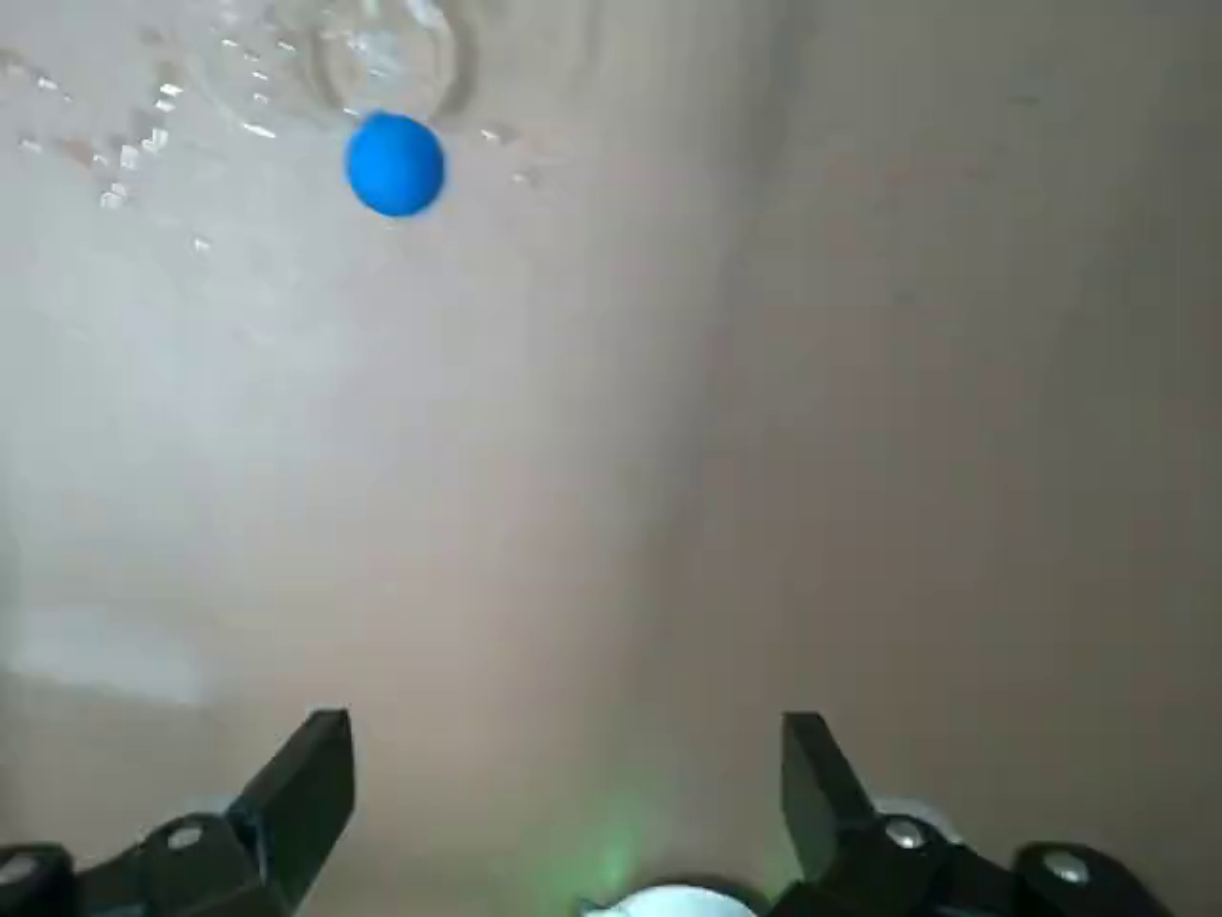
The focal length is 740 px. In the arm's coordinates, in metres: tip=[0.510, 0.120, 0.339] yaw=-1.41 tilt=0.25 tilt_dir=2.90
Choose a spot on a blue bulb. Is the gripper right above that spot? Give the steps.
Blue bulb: pixel (396, 161)
Going straight down, the gripper lands at: (654, 368)
Offset right in the picture: about -0.080 m
Offset up in the picture: about 0.115 m
Picture right, in the arm's axes = (cos(yaw), sin(yaw)) = (cos(-1.41), sin(-1.41)) = (0.160, -0.987)
Picture up, in the arm's axes = (-sin(yaw), cos(yaw)) = (0.987, 0.160)
Move = offset right * picture right + offset up * picture up = -0.080 * (0.160, -0.987) + 0.115 * (0.987, 0.160) = (0.101, 0.097) m
Goal = tip + move = (0.510, 0.120) + (0.101, 0.097) = (0.611, 0.217) m
Distance to move = sqrt(0.101^2 + 0.097^2) = 0.140 m
Lined up (within 0.02 m)? 0.140 >= 0.02, so no
